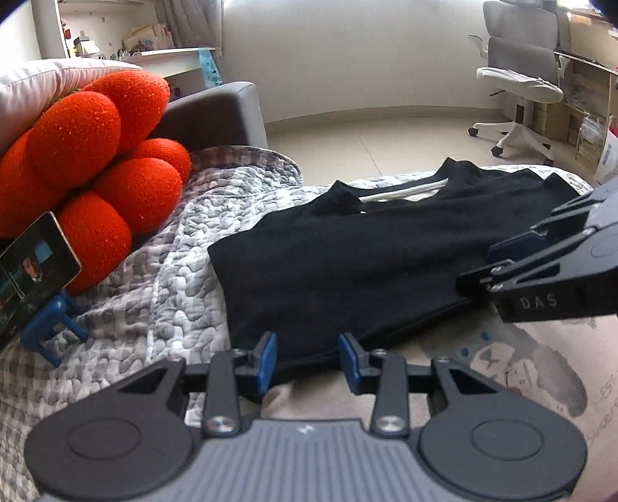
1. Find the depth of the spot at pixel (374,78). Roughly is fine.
The spot at pixel (374,78) sits about 159 centimeters away.
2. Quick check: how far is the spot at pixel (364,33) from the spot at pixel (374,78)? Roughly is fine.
The distance is about 34 centimeters.
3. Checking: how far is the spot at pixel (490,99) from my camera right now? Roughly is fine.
The camera is 159 centimeters from the spot at pixel (490,99).
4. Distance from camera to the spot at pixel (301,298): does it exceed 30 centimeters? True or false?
False.
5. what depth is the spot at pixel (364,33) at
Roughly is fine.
Approximately 136 centimeters.
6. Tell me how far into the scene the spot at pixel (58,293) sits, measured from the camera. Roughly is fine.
21 centimeters.
